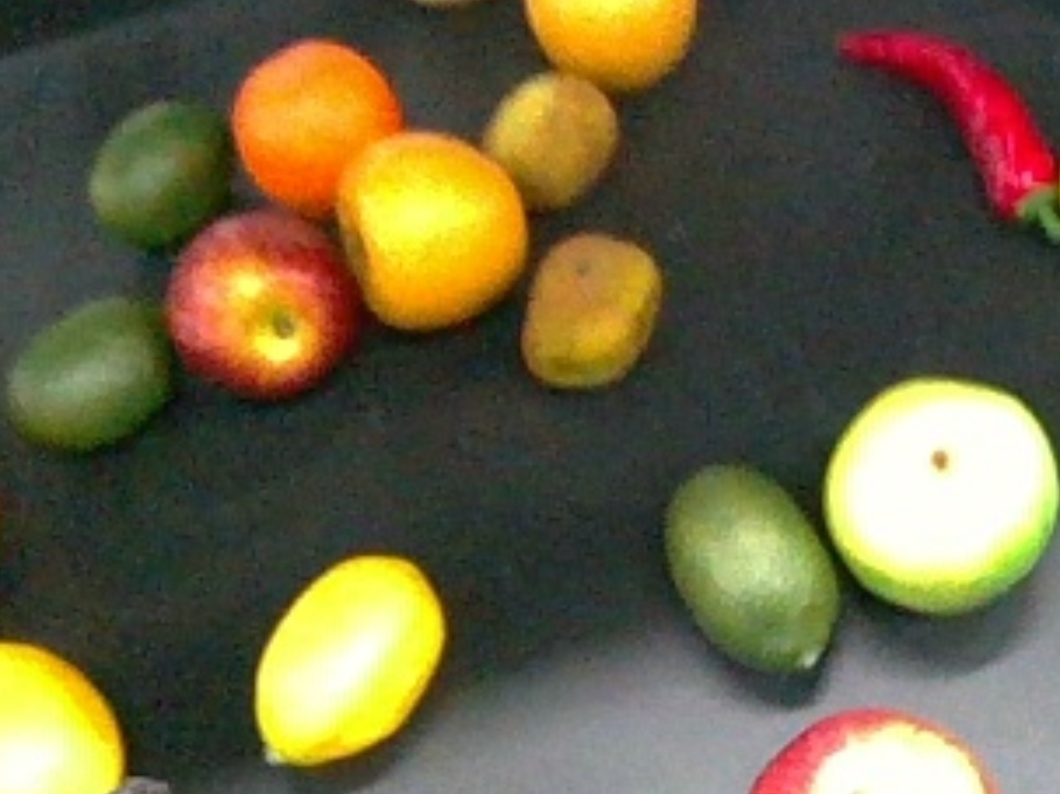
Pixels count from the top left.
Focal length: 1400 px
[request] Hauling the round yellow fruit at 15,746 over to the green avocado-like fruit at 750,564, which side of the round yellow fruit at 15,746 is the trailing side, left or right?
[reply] left
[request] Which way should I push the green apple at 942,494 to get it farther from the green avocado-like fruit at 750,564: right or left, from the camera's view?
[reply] right
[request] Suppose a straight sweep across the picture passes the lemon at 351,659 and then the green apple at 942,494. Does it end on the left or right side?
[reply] right
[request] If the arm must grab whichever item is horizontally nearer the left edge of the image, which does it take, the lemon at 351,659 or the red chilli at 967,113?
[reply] the lemon
